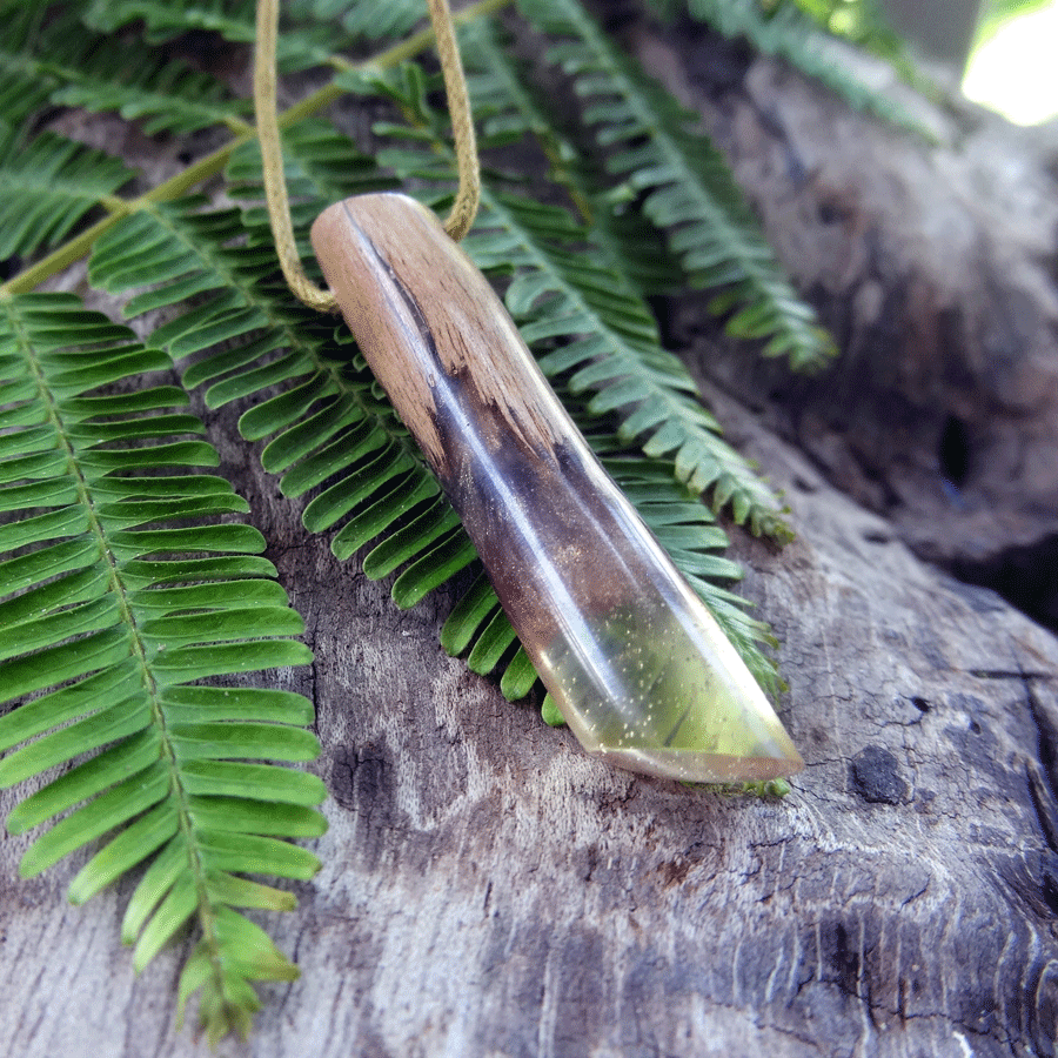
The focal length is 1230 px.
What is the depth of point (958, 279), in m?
0.164
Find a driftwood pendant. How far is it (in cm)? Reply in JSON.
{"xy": [547, 509], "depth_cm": 10.3}
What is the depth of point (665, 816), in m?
0.102
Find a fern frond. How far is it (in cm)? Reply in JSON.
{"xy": [587, 315], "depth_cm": 12.7}
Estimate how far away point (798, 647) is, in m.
0.117
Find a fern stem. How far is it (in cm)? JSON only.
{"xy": [134, 650], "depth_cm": 9.8}
